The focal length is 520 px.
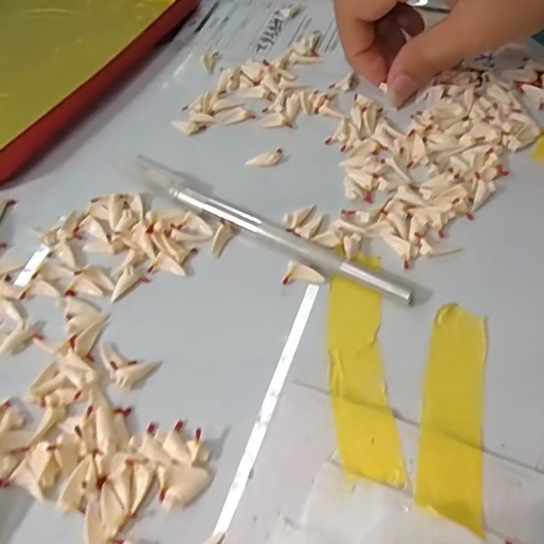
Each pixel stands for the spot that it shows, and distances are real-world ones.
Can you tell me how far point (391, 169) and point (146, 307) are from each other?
126 millimetres

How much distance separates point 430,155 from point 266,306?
107 mm

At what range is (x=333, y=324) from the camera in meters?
0.201

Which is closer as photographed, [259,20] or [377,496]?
[377,496]

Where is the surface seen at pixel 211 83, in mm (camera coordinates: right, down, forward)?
(-33, -103, 286)

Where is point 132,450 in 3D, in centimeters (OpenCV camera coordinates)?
(-4.7, 6.0, 17.9)

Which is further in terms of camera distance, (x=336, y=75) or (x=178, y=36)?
(x=178, y=36)

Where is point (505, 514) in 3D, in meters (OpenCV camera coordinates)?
(0.070, 0.073, 0.159)

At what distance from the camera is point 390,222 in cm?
22.0

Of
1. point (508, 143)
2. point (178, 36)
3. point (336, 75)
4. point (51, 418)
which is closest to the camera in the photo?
point (51, 418)

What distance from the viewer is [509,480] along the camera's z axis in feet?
0.540

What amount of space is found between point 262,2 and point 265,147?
0.131 meters

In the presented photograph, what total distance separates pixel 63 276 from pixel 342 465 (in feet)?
0.450

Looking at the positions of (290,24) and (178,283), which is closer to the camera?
(178,283)

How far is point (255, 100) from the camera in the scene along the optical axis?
27.3 cm

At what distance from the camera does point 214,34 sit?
0.311 meters

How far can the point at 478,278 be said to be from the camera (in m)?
0.211

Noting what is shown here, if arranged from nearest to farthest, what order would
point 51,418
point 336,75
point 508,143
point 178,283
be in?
point 51,418 < point 178,283 < point 508,143 < point 336,75

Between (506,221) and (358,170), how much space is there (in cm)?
6.8

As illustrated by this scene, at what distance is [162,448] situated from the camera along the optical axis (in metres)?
0.177

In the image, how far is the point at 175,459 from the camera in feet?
0.577

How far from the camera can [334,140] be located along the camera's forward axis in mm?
253

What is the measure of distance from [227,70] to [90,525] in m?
0.229
